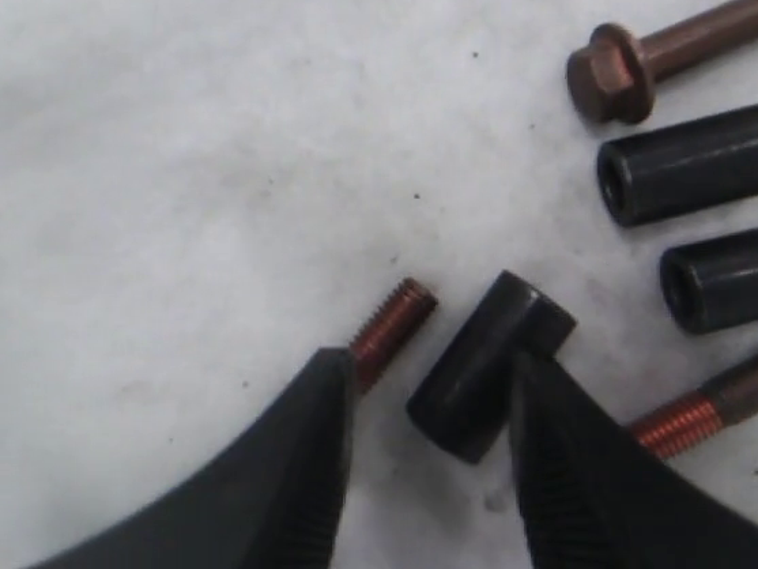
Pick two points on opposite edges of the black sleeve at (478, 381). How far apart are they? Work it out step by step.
Real span ≈ 3.5 cm
Opposite edges: (435, 442), (541, 292)
Span in the image = √((541 − 435)² + (442 − 292)²) = 184 px
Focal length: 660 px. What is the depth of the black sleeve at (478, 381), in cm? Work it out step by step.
Distance from the camera = focal length × real span / span in the image = 660 × 3.5 / 184 = 12.6 cm
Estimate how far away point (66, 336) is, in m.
0.134
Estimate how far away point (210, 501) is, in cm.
7.0
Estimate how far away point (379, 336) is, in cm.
13.3
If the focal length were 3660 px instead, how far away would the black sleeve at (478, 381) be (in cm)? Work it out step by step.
Distance from the camera = focal length × real span / span in the image = 3660 × 3.5 / 184 = 69.6 cm
